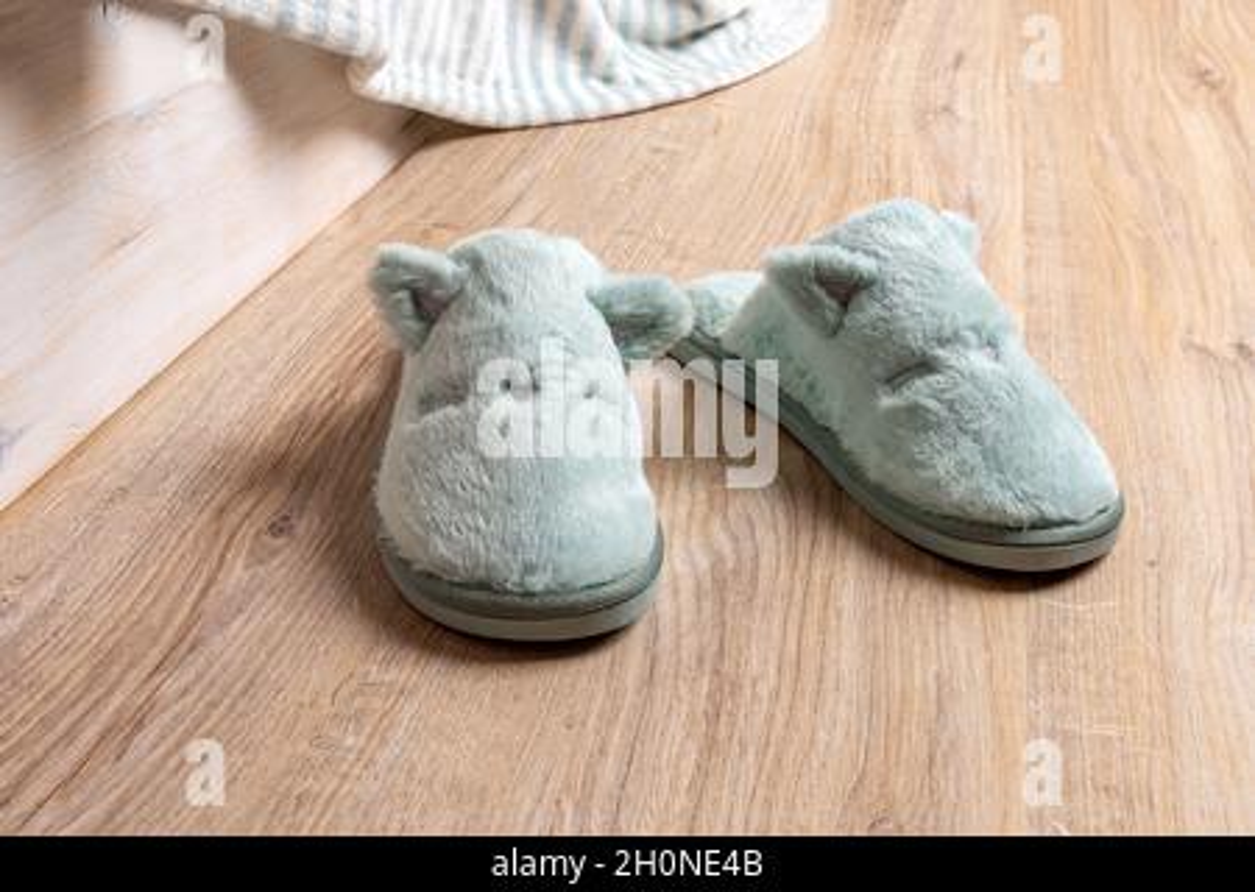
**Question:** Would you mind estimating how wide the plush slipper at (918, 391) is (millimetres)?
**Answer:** 90

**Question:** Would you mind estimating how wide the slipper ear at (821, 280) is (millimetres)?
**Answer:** 40

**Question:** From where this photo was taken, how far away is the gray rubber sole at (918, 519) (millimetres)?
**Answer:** 956

